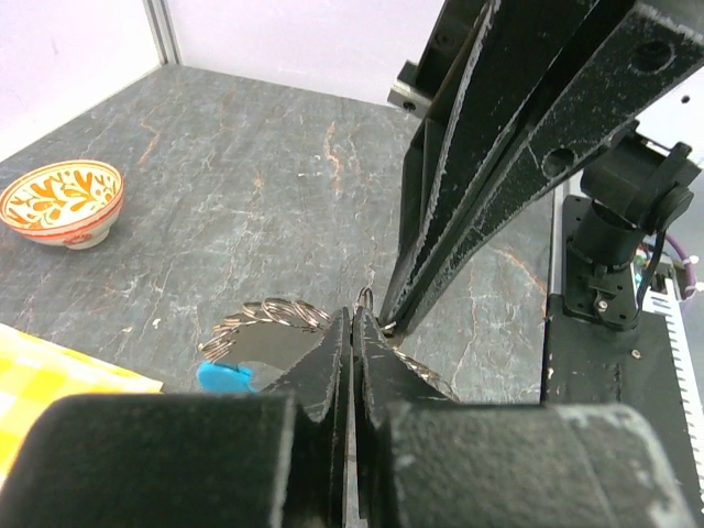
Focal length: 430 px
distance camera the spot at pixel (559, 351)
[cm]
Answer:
Around 40.1 cm.
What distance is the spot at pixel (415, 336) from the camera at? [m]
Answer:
Roughly 0.407 m.
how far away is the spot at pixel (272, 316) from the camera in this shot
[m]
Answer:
Depth: 0.154 m.
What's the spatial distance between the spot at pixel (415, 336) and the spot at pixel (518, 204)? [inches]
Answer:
Just about 11.4 in.
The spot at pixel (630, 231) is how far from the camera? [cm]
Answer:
About 42.0 cm from the camera.
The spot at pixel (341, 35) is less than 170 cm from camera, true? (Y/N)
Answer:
Y.
